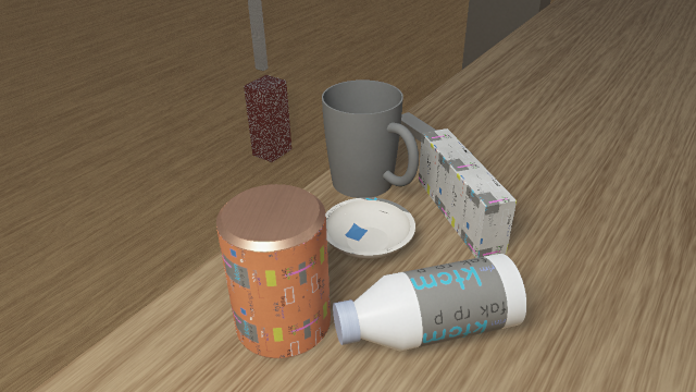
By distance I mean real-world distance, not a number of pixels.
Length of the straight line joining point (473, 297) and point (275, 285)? 14 cm
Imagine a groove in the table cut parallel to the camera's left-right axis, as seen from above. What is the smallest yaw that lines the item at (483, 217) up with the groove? 73°
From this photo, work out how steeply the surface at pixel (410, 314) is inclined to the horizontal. 49°
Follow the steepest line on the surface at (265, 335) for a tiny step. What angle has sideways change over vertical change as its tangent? 0°
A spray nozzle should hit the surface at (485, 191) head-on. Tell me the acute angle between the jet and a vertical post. 0°
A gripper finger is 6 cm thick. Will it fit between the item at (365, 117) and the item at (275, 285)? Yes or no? yes
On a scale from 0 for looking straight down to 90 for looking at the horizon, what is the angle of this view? 55°
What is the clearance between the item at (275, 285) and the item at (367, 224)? 4 cm
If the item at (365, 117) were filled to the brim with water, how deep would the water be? 10 cm
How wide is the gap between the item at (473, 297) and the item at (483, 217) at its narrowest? 4 cm
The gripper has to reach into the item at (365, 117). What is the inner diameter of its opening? 8 cm
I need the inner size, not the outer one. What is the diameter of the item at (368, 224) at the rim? 8 cm
